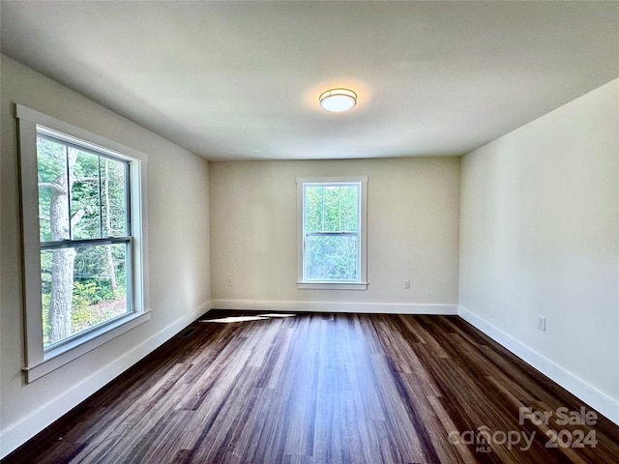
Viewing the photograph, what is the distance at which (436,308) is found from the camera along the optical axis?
402 cm

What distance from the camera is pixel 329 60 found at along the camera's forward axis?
160 cm

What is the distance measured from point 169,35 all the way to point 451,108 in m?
2.12

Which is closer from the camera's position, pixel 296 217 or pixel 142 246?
pixel 142 246

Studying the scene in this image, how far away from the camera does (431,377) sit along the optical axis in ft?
7.73

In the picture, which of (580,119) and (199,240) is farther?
(199,240)

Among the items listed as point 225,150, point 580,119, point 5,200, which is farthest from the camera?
point 225,150

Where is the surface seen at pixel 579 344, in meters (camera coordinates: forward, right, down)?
(2.08, 2.10, 0.88)

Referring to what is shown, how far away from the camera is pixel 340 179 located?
408cm

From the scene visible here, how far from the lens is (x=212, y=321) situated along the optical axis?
374cm

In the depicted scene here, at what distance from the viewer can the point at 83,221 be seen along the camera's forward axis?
7.06 feet

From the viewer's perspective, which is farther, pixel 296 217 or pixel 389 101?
pixel 296 217

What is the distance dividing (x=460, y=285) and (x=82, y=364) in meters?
4.43

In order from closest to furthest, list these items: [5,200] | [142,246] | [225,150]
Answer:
[5,200], [142,246], [225,150]

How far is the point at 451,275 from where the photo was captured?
158 inches

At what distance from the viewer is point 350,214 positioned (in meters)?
4.16

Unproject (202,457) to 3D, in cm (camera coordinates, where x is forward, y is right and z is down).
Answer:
(153, -61, 129)

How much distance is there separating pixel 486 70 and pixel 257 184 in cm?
317

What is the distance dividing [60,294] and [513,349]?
163 inches

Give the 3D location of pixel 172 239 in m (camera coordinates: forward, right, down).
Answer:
(3.27, -1.67, 0.09)

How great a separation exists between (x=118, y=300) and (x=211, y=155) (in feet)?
7.25

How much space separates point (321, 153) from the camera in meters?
3.70

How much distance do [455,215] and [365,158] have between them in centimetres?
158
